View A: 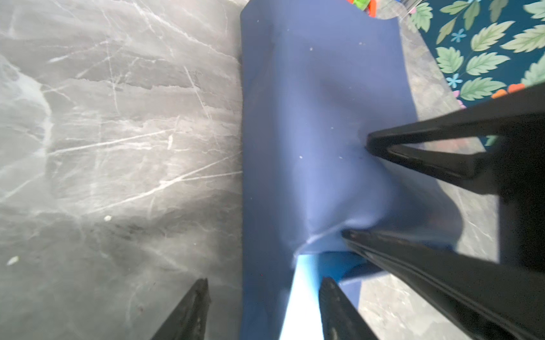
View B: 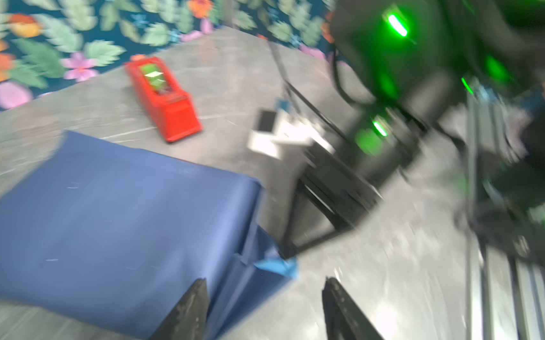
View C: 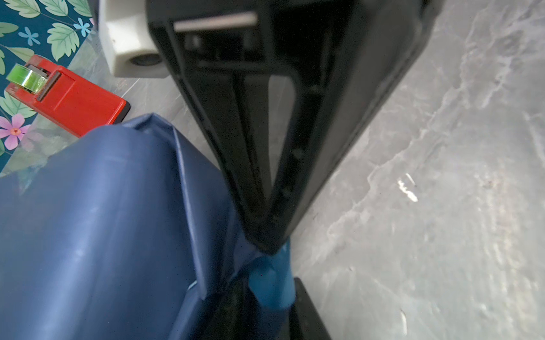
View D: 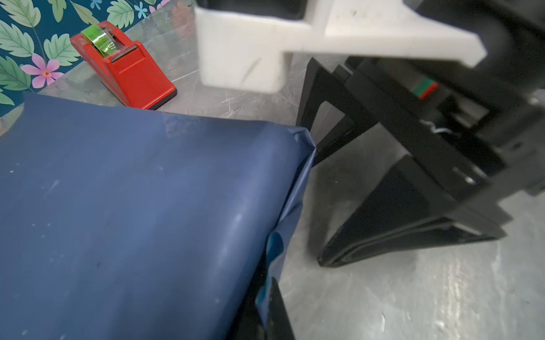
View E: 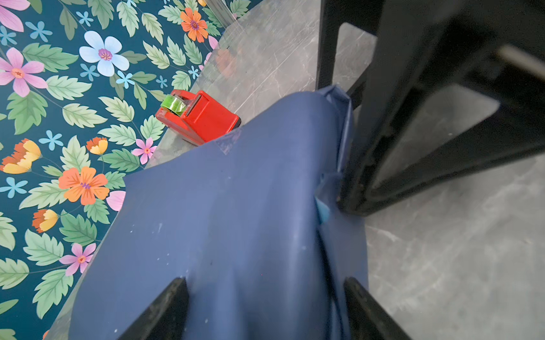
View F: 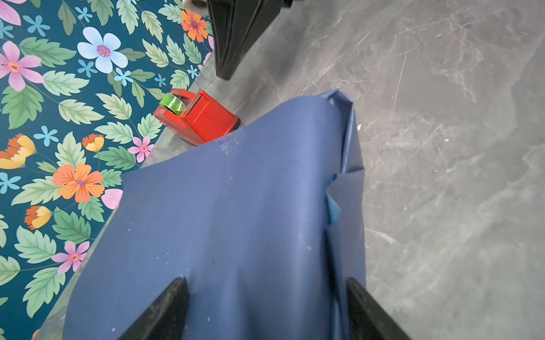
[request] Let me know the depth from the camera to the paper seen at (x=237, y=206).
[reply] Its depth is about 10.4 centimetres.
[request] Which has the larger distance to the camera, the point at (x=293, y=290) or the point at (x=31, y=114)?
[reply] The point at (x=31, y=114) is further.
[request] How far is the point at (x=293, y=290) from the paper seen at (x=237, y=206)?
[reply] I'd say 4.8 centimetres.
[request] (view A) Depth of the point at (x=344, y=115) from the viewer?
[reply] It's roughly 14.2 centimetres from the lens.
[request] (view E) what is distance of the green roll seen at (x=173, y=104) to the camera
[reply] The depth is 31.8 centimetres.
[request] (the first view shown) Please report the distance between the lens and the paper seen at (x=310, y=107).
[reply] Roughly 13.0 centimetres from the viewpoint.
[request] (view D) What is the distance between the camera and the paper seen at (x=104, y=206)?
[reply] It's about 10.8 centimetres away.
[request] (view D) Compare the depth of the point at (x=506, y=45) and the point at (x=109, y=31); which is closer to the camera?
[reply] I'd say the point at (x=506, y=45).
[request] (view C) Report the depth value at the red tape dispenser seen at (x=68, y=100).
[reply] The depth is 20.8 centimetres.
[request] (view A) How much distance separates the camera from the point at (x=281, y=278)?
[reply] It's about 10.3 centimetres away.
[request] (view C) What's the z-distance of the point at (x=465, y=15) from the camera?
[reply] Maybe 13.3 centimetres.
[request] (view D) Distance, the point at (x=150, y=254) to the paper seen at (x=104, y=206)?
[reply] Estimated: 4.6 centimetres.
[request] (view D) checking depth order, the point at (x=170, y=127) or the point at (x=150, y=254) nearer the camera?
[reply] The point at (x=150, y=254) is the nearer one.
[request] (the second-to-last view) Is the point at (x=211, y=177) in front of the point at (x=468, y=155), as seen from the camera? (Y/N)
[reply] N.
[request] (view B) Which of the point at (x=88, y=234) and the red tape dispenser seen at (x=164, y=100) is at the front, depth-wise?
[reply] The point at (x=88, y=234) is closest.
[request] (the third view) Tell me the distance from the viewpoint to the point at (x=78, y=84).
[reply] Approximately 21.1 centimetres.
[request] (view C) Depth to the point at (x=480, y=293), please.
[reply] Its depth is about 8.7 centimetres.
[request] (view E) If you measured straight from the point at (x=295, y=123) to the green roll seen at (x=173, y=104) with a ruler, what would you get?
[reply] Estimated: 27.7 centimetres.
